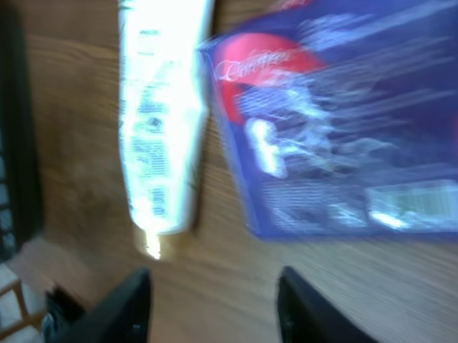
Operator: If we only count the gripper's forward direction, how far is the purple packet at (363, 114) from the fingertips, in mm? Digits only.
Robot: 55
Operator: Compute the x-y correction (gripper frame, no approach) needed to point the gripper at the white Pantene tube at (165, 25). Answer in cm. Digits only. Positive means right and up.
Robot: (-3.2, 7.3)
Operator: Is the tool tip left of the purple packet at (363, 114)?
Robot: Yes.
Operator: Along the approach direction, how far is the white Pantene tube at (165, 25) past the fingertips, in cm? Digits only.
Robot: 15.1
